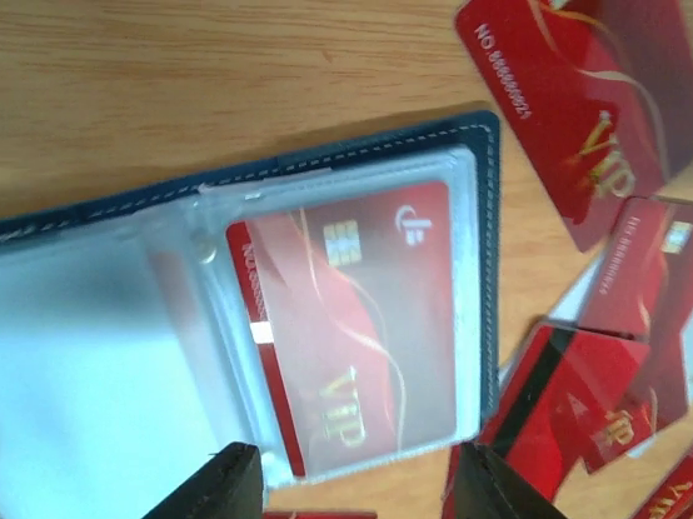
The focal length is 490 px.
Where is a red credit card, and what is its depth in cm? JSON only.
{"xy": [593, 81], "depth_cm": 12.9}
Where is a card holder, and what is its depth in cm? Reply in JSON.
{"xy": [115, 365], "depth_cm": 11.3}
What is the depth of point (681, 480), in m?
0.249
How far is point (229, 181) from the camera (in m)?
0.111
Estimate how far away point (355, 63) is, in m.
0.109
